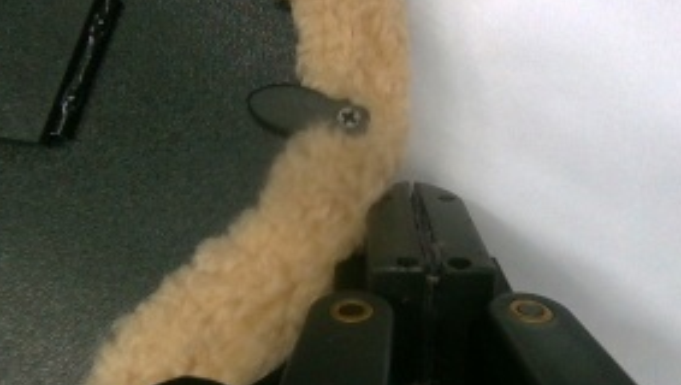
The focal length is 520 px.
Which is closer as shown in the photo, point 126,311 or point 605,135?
point 126,311

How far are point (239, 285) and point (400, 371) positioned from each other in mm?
36

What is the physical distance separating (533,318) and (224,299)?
0.056 meters

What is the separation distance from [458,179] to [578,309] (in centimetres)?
3.9

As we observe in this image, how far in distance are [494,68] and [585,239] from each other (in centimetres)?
4.5

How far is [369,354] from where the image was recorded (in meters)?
0.063

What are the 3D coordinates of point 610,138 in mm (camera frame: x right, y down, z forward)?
(64, -13, 123)

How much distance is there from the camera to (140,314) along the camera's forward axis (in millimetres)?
100

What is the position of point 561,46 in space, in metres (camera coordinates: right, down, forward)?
(0.055, -0.036, 0.127)

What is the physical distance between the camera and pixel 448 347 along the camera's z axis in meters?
0.078

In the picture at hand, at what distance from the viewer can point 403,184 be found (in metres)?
0.105

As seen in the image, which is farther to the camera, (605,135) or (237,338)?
(605,135)

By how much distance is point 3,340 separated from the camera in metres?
0.097

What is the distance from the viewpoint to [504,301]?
2.89 inches

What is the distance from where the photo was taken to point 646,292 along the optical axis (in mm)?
115

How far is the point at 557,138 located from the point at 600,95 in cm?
1.6

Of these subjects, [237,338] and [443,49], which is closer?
[237,338]

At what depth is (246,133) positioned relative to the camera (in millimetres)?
112

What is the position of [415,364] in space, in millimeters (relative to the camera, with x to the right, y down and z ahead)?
(11, 26, 79)

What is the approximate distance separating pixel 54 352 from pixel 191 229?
3.3 centimetres

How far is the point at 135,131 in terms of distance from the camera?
10.9cm
